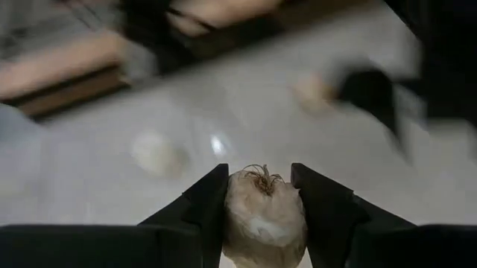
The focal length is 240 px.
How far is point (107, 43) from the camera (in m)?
0.42
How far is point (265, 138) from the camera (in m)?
0.31
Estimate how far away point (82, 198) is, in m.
0.33
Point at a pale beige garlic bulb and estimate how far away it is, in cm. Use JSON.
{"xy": [265, 214], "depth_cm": 8.0}
